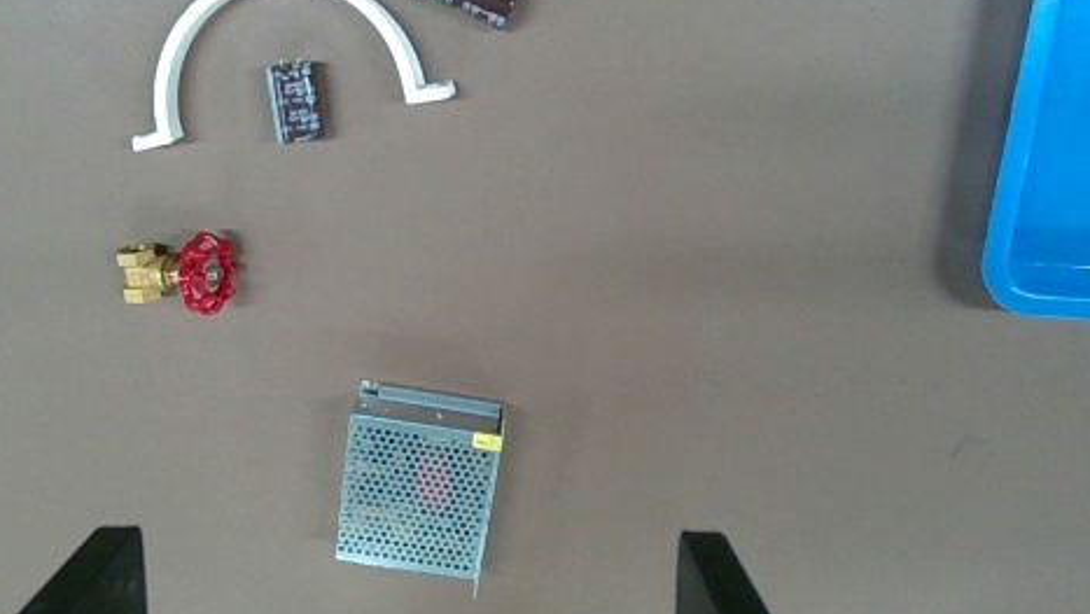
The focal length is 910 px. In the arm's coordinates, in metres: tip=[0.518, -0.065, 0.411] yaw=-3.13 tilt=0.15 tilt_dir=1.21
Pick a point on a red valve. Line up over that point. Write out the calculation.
Red valve: at (208, 262)
Going straight down, the gripper lands at: (486, 188)
Gap right in the image ≈ -0.173 m
Gap up in the image ≈ -0.040 m
Image right, in the arm's axes = (cos(yaw), sin(yaw)) = (cos(-3.13), sin(-3.13)) = (-1.000, -0.012)
Image up, in the arm's axes = (-sin(yaw), cos(yaw)) = (0.012, -1.000)
Move = gap right * image right + gap up * image up = -0.173 * (-1.000, -0.012) + (-0.040) * (0.012, -1.000) = (0.173, 0.042) m
Target = tip + move = (0.518, -0.065) + (0.173, 0.042) = (0.691, -0.023) m
Length of the move = sqrt(0.173^2 + 0.042^2) = 0.178 m
Already lined up (within 0.02 m)? 0.178 >= 0.02, so no
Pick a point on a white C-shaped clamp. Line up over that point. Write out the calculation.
White C-shaped clamp: at (166, 134)
Going straight down, the gripper lands at: (486, 188)
Gap right in the image ≈ -0.194 m
Gap up in the image ≈ 0.041 m
Image right, in the arm's axes = (cos(yaw), sin(yaw)) = (cos(-3.13), sin(-3.13)) = (-1.000, -0.012)
Image up, in the arm's axes = (-sin(yaw), cos(yaw)) = (0.012, -1.000)
Move = gap right * image right + gap up * image up = -0.194 * (-1.000, -0.012) + 0.041 * (0.012, -1.000) = (0.194, -0.039) m
Target = tip + move = (0.518, -0.065) + (0.194, -0.039) = (0.712, -0.104) m
Length of the move = sqrt(0.194^2 + (-0.039)^2) = 0.198 m
Already lined up (within 0.02 m)? 0.198 >= 0.02, so no
